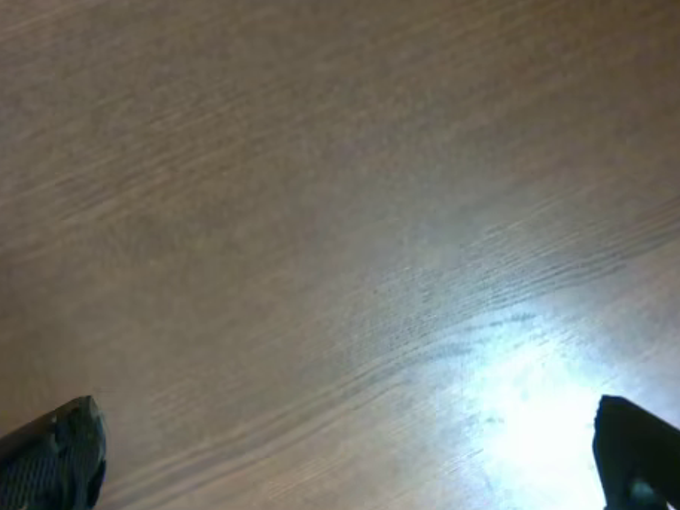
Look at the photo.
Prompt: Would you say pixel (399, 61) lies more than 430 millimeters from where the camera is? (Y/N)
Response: N

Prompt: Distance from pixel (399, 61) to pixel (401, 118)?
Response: 32 millimeters

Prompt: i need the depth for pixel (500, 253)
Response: 314 millimeters

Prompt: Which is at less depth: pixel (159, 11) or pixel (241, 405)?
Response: Pixel (159, 11)

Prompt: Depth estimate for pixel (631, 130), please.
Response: 320 millimeters

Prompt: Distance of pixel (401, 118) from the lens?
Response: 284 millimeters

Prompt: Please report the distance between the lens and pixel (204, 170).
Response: 265 millimeters

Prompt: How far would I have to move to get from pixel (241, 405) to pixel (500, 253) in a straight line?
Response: 189 millimeters

